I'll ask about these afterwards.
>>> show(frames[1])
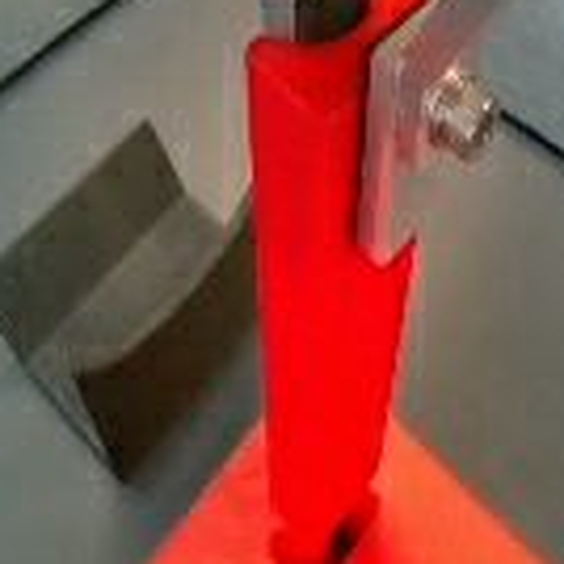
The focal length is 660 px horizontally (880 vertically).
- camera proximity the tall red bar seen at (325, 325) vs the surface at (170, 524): the tall red bar seen at (325, 325)
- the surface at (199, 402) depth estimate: 13 in
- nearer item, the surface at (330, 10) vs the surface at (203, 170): the surface at (330, 10)
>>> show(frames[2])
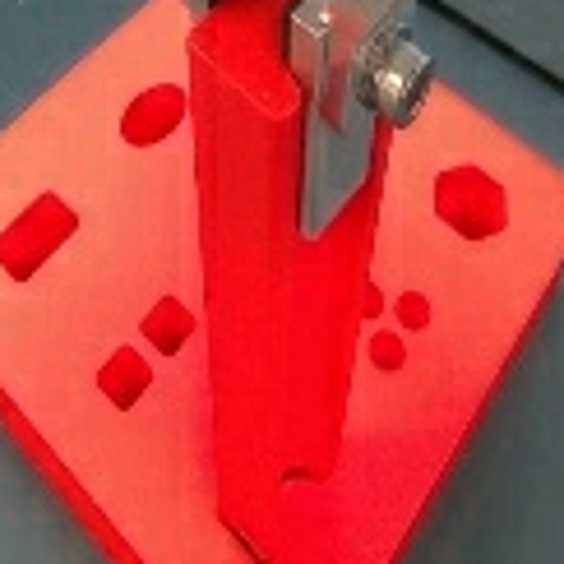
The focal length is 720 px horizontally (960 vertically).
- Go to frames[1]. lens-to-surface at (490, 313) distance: 14 in
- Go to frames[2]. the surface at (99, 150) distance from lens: 13 in
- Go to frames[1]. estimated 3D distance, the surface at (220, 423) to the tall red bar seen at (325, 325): 7 in
